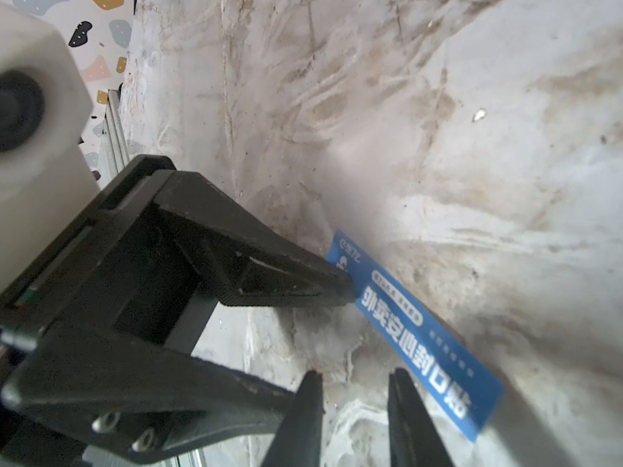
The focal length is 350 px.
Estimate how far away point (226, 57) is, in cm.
23.7
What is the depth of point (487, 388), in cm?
9.6
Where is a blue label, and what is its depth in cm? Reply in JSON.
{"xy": [458, 380], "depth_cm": 10.2}
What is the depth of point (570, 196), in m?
0.085
